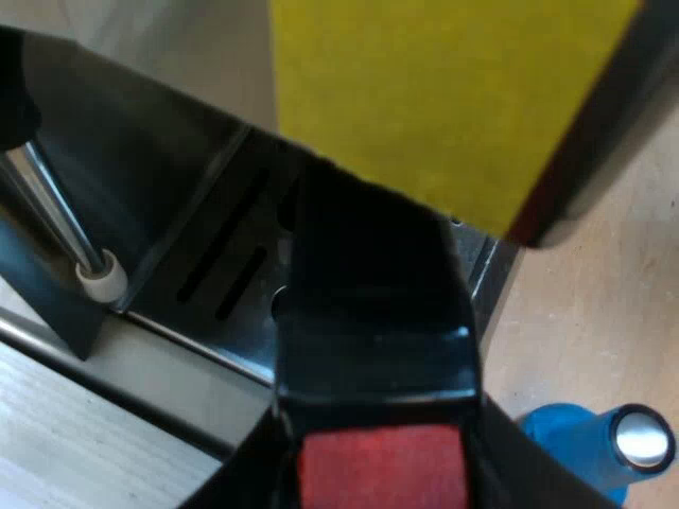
From where this photo was taken, how far away is the point at (250, 473) in mm? Answer: About 81 mm.
Say the depth of the blue tamper @ (578, 445). Measure in mm. Answer: About 247 mm.
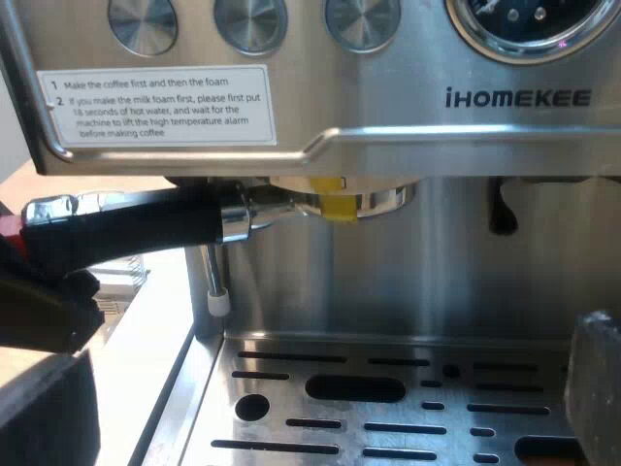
From where this photo was taken, how far away is the point at (553, 50) in mm? Answer: About 160 mm.
Say the depth of the holder @ (383, 200). Measure in mm. Answer: About 241 mm.
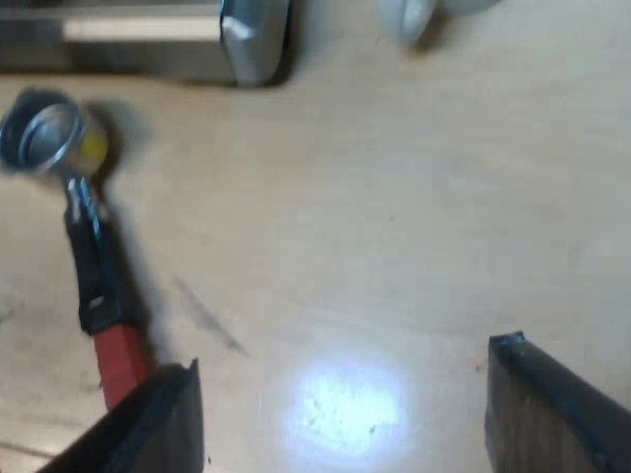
From where this photo was taken, how far away is the point at (460, 457) in mm? Answer: About 322 mm.
Say the depth of the holder @ (43, 136). Measure in mm. Answer: About 410 mm.
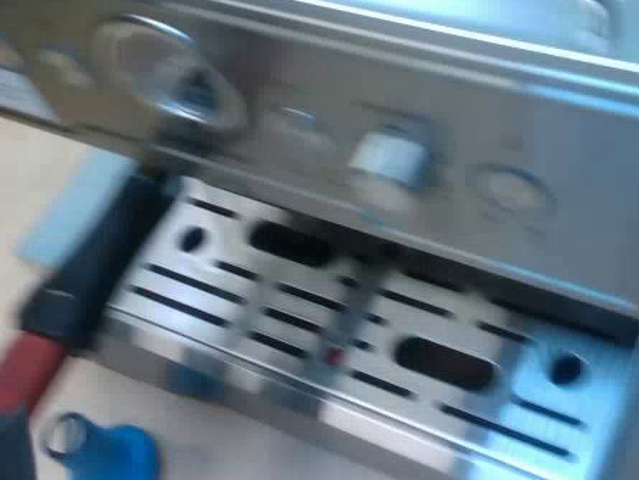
From where this photo was taken, how far away is the drip tray @ (330, 362) in mm? Answer: About 449 mm.
Say the depth of the point at (341, 457). Measure in mm. Answer: About 478 mm.
